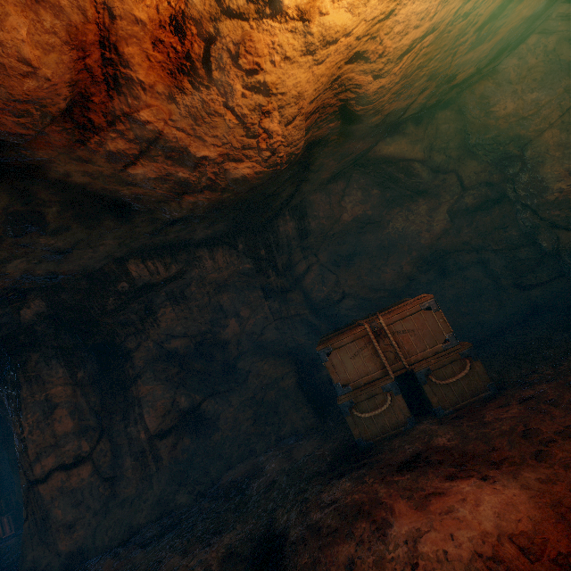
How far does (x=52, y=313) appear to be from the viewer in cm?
620

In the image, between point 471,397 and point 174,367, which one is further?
point 174,367

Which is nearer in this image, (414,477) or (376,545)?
(376,545)

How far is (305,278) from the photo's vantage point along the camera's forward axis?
8867 mm

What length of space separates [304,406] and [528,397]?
4.16 m

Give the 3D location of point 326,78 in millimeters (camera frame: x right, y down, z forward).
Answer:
(482, -2461, 3387)

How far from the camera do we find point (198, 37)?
101 inches

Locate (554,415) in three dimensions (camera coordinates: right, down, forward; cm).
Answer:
(306, 148, 325)

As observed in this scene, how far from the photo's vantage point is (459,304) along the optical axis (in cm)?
742

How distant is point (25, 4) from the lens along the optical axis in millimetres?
1900

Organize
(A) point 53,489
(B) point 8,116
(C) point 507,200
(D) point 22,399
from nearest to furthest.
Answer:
(B) point 8,116, (A) point 53,489, (D) point 22,399, (C) point 507,200

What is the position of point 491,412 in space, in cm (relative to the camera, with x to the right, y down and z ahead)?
(279, 172, 387)

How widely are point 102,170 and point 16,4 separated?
1878mm

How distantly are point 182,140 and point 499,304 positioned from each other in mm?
7810

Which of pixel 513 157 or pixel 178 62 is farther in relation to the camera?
pixel 513 157

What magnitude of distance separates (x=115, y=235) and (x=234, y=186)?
264cm

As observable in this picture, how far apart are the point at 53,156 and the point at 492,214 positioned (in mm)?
8548

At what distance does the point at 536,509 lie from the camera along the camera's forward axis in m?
2.28

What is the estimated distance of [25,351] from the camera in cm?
580

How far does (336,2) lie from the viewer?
8.34 feet

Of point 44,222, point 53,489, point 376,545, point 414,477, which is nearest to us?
point 376,545

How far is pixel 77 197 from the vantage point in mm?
4074

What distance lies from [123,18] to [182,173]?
177 cm
